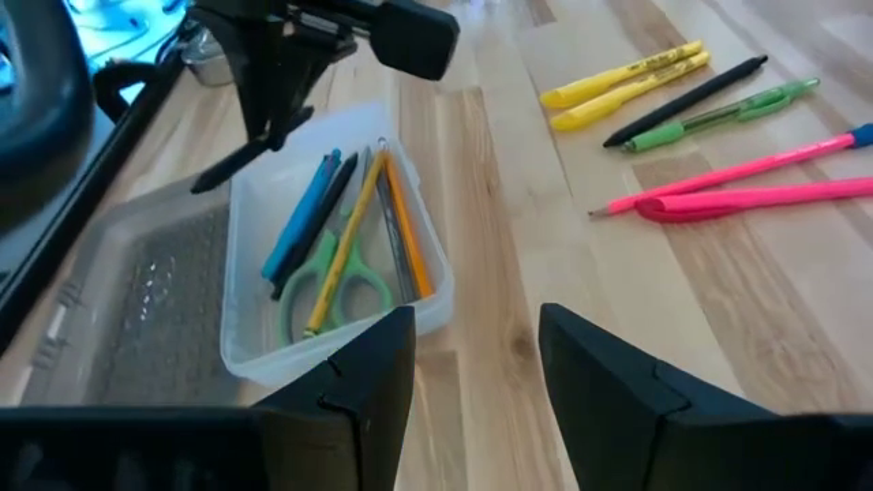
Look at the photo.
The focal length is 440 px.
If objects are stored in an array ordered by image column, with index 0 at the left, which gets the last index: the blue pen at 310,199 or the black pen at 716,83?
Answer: The black pen
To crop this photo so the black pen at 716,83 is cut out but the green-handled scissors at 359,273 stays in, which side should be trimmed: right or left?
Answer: Right
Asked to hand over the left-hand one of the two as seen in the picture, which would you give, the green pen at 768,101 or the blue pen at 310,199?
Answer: The blue pen
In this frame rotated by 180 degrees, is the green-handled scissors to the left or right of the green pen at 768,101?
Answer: Right
